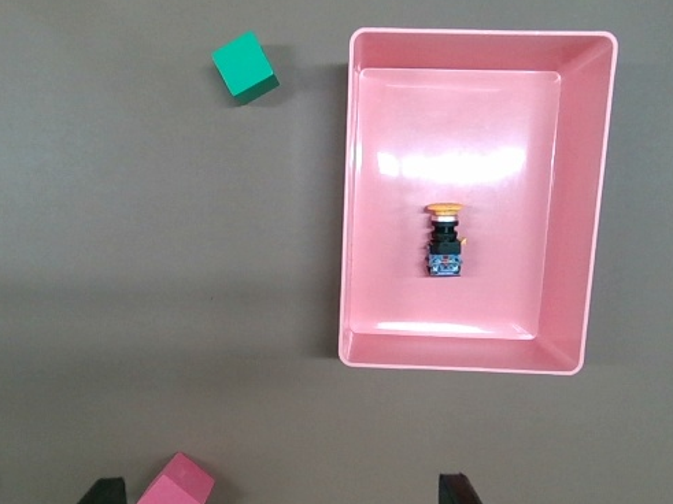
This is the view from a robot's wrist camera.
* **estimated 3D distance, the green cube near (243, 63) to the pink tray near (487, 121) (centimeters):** 26.9
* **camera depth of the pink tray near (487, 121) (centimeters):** 58.0
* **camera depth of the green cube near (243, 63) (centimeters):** 53.6
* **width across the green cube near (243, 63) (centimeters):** 5.0
